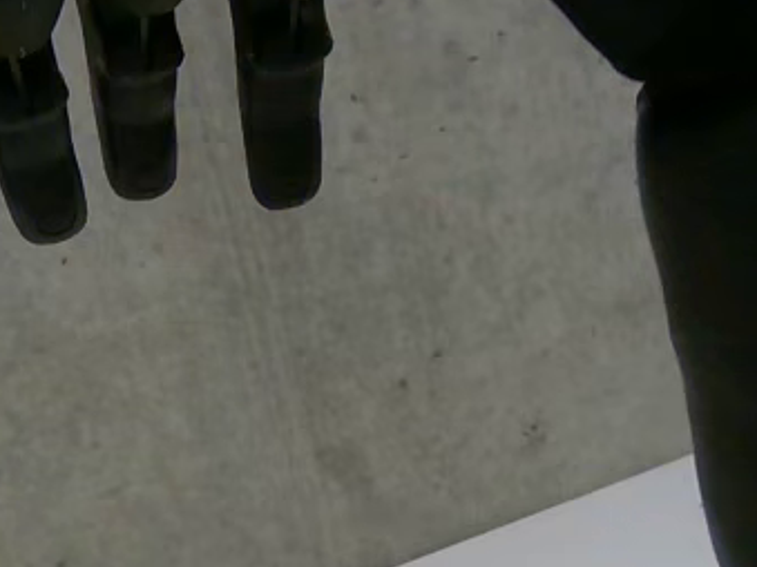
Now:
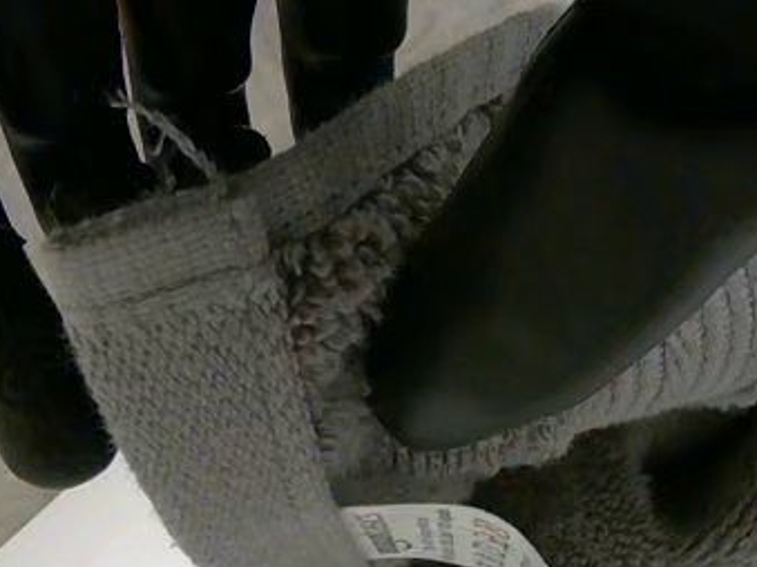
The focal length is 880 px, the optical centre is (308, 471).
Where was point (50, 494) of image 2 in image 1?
out of view
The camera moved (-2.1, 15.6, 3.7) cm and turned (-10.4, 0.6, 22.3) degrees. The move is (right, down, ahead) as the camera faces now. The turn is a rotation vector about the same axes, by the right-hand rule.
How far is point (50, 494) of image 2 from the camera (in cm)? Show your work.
Same point in image 1: out of view, so can't triangulate
Estimated depth ≈ 66.7 cm
